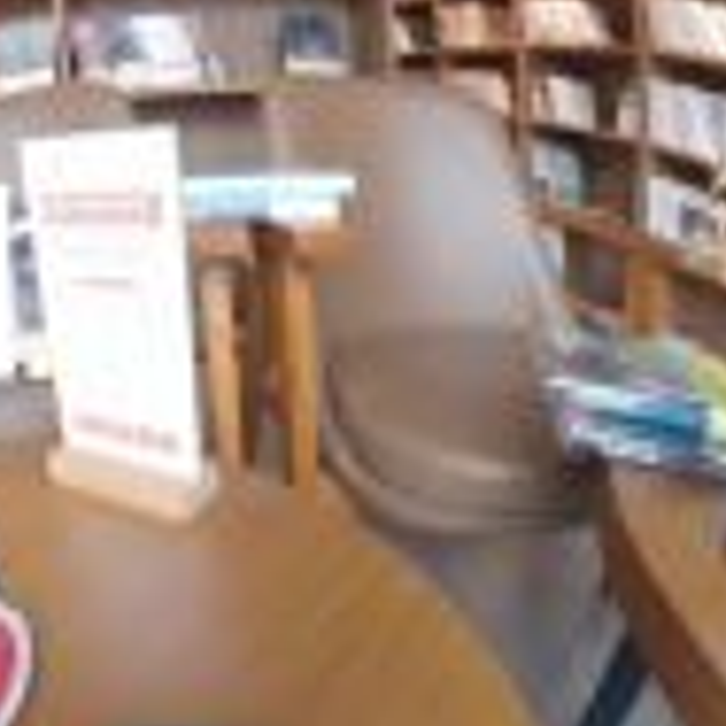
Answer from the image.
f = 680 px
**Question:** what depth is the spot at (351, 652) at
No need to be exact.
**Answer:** 29 cm

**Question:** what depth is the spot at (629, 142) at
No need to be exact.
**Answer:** 233 cm

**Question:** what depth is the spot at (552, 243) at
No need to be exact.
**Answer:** 297 cm

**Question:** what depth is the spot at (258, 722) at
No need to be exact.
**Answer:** 25 cm

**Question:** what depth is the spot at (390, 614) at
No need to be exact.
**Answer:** 32 cm

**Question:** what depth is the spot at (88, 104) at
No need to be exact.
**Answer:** 94 cm

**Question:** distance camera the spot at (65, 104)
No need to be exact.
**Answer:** 93 cm

